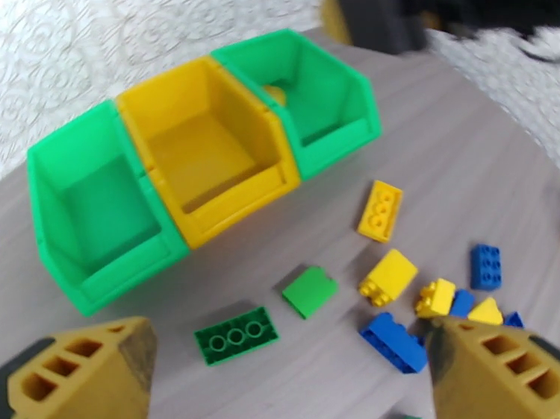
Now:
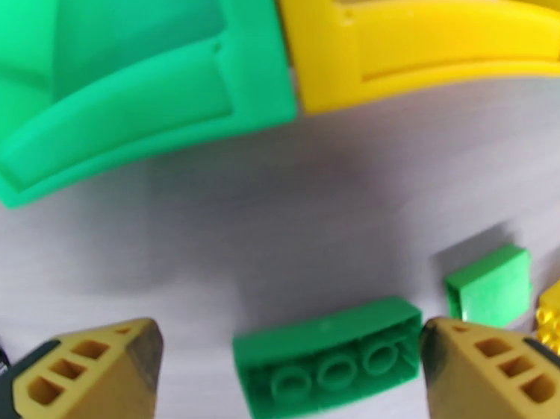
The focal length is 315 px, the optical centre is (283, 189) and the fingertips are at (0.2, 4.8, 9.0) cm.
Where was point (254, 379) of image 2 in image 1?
[202, 339]
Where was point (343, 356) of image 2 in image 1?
[236, 328]
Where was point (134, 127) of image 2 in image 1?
[139, 267]
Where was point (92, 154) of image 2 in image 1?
[122, 282]
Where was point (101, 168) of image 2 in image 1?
[127, 286]
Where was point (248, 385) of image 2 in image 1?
[200, 342]
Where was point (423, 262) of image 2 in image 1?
[268, 291]
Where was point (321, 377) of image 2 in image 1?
[229, 338]
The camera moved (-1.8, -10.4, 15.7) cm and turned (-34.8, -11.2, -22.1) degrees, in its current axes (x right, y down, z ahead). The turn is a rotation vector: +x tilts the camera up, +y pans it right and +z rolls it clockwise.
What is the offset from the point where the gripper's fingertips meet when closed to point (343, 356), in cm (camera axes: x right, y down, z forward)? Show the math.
Match in image 1: (236, 328)
Lens distortion: small
Without the rotation = (236, 328) rotated by (34.8, 11.2, 22.1) degrees = (290, 117)
Disparity in y = 117 - 356 = -239 px
Pixels from centre = 117 - 189 = -72 px
Depth = (focal length * move down - pixels from centre * move ahead) / disparity = (315 * (-10.4) - (-72) * 15.7) / (-239) = (-3276 - (-1130.4)) / (-239) = -2145.6 / (-239) = 9.0 cm
Right of the camera: about 1.9 cm
Down from the camera: about 5.5 cm
Offset = (right, down, depth) - fingertips = (1.9, 5.5, 9.0) - (0.2, 4.8, 9.0) = (1.7, 0.7, 0.0) cm
Between the fingers? yes
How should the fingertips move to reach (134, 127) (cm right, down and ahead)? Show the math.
Match in image 1: (139, 267)
Lens distortion: too large to triangulate
Estimated depth: about 7.5 cm
Right of the camera: about -4.0 cm
Down from the camera: about -1.6 cm
Offset = (right, down, depth) - fingertips = (-4.0, -1.6, 7.5) - (0.2, 4.8, 9.0) = (-4.2, -6.4, -1.5) cm
Between the fingers? no
